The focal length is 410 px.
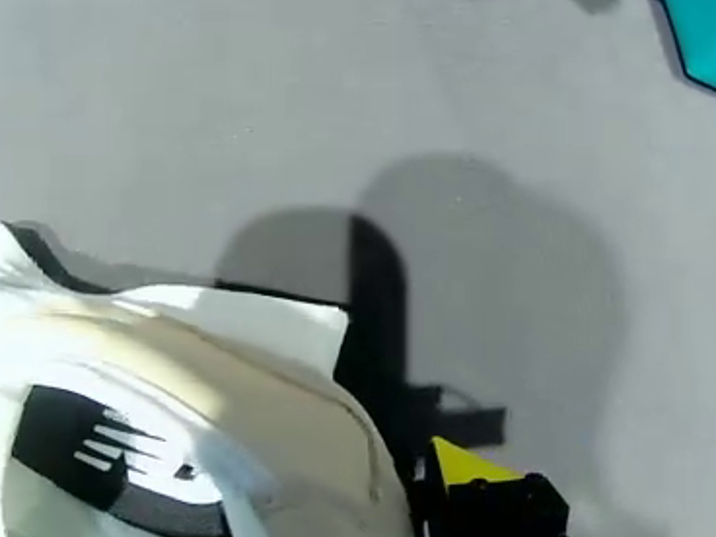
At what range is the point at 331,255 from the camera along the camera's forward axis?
15.1 centimetres

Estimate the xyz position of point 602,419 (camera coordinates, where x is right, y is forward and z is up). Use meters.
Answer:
(0.104, 0.146, -0.064)

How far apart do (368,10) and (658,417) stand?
228mm

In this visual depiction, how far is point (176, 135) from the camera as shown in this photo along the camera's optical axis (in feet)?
0.506

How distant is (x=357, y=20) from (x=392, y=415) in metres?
0.164

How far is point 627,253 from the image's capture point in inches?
5.89

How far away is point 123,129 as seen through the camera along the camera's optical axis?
155mm

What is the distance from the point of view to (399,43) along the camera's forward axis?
155 millimetres

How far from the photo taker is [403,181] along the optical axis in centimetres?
15.2

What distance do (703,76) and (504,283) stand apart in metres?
0.170

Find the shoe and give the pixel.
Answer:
[113, 429]

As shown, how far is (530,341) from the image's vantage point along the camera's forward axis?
0.148 metres

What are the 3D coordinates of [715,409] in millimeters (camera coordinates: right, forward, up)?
(184, 144, -71)

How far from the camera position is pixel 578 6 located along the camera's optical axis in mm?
156

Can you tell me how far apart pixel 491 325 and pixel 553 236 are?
0.044 m
